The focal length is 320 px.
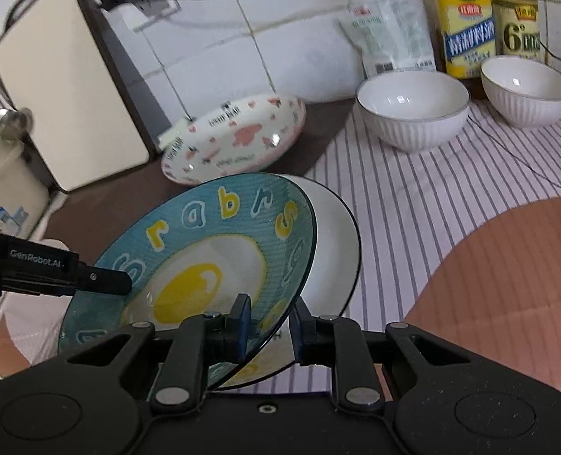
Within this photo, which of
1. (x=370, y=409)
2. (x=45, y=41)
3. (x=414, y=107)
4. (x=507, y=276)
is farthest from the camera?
(x=45, y=41)

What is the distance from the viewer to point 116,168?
19.79 inches

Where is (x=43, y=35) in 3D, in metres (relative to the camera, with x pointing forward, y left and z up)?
(0.348, 0.378, 0.318)

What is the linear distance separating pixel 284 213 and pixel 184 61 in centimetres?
36.2

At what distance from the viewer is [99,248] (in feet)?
1.249

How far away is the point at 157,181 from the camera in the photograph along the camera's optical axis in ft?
1.431

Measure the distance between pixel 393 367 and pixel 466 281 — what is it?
6.06 inches

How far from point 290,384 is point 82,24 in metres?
0.524

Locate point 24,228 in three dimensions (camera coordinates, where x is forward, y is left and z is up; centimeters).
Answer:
(49.6, 51.0, 0.1)

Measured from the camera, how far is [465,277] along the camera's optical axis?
0.659 ft

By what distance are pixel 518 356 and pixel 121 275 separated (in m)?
0.289

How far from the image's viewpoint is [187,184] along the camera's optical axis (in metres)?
0.370

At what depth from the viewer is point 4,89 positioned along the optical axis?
42.4 centimetres

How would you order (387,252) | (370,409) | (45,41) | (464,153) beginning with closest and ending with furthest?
(370,409) < (387,252) < (464,153) < (45,41)

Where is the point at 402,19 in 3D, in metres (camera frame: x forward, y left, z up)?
(0.328, -0.158, 0.265)

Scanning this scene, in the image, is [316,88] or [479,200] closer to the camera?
[479,200]

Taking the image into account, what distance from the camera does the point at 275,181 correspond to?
0.209 m

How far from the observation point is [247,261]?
20.4cm

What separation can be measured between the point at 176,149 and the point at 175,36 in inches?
6.78

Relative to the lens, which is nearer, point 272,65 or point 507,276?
point 507,276

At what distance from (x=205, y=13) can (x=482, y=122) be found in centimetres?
38.3

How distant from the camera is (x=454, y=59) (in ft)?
1.028

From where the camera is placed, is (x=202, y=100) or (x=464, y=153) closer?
(x=464, y=153)
